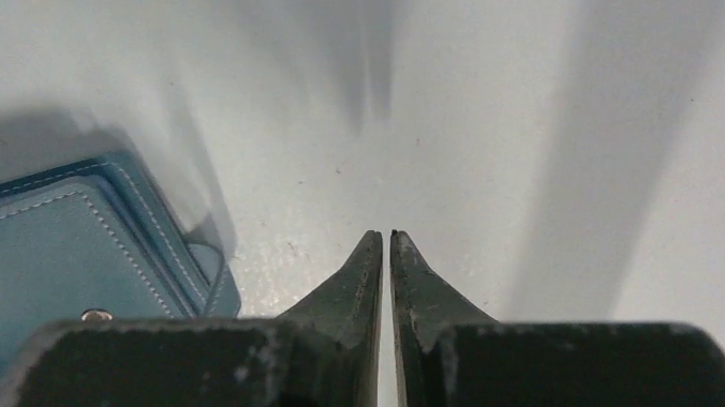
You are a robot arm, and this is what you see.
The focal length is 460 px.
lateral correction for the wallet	left 4 inches
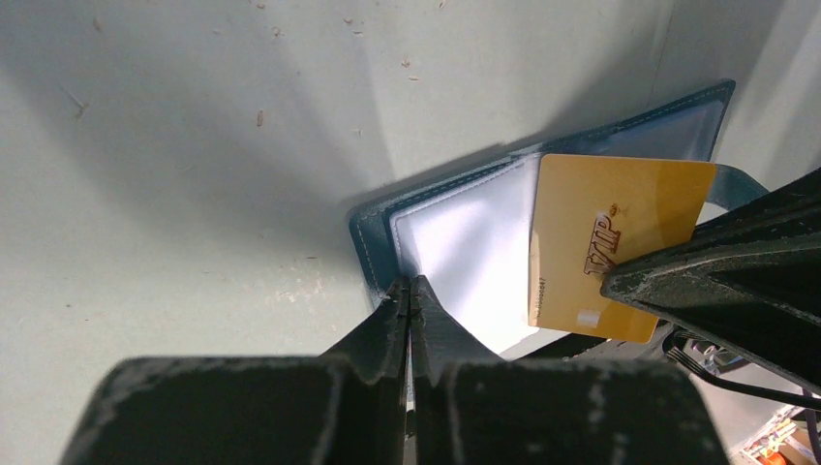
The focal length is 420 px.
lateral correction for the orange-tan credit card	right 3 inches
